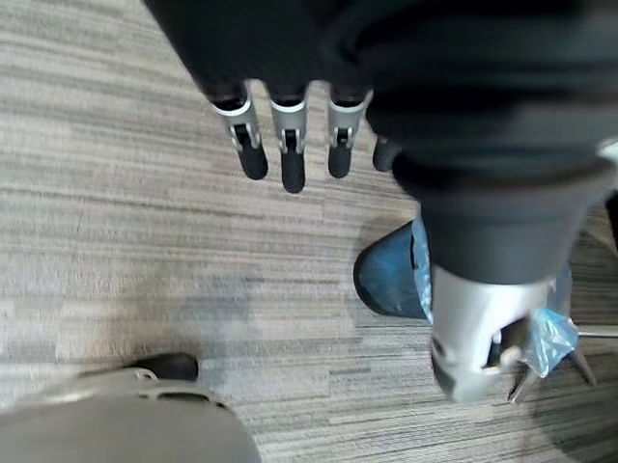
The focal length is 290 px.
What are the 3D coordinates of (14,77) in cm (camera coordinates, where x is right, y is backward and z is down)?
(-54.9, -51.1, -29.0)

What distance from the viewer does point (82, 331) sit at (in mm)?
463

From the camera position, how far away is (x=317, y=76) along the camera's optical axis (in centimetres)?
6.2

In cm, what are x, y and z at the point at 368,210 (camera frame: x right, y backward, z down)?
(11.8, -70.2, -6.9)

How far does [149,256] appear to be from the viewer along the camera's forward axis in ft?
1.706

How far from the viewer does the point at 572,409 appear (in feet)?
2.524

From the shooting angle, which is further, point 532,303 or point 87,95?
point 87,95

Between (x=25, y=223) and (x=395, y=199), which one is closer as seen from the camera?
(x=25, y=223)

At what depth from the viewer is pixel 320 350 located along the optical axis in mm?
587

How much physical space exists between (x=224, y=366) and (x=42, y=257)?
13.56 inches

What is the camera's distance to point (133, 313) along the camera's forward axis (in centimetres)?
49.2

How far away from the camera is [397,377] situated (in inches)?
24.90

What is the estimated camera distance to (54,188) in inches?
19.53

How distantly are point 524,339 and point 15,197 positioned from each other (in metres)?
0.688

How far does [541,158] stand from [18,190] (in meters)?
0.690

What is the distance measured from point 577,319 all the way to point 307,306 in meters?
0.815

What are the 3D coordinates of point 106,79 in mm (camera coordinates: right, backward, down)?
(-414, -567, -310)

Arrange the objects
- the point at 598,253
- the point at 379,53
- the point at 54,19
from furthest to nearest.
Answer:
the point at 598,253 > the point at 54,19 > the point at 379,53

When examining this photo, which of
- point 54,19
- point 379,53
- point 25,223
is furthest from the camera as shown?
point 54,19

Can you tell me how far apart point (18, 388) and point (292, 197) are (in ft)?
1.781

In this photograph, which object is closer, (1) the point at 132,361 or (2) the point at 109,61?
(1) the point at 132,361

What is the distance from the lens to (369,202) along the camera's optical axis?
70.9cm
